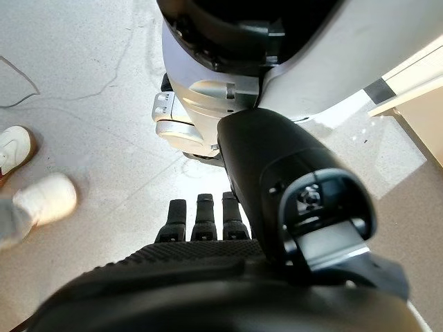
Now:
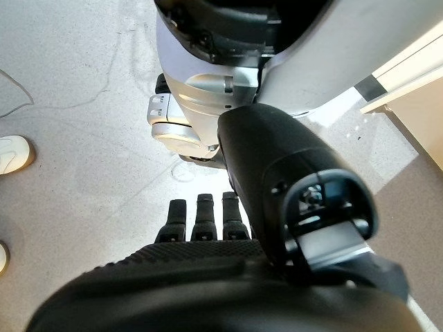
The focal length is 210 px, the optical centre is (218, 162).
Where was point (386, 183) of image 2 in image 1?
[392, 188]
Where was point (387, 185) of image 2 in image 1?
[393, 190]
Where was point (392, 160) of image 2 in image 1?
[398, 165]
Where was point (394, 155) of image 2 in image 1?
[402, 160]
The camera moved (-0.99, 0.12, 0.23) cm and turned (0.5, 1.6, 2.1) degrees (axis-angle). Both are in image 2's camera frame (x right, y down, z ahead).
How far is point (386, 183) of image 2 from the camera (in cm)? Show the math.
Match in image 1: (392, 188)
Lens distortion: small
Without the rotation = (392, 188) rotated by (-0.5, -1.6, -2.1) degrees = (383, 183)
Disparity in x = 383 − 386 = -3 px, too small to triangulate
Estimated depth ≈ 77.5 cm
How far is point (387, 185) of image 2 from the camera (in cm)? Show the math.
Match in image 1: (393, 190)
Lens distortion: small
Without the rotation = (393, 190) rotated by (-0.5, -1.6, -2.1) degrees = (384, 185)
Disparity in x = 384 − 387 = -3 px, too small to triangulate
Estimated depth ≈ 77.5 cm
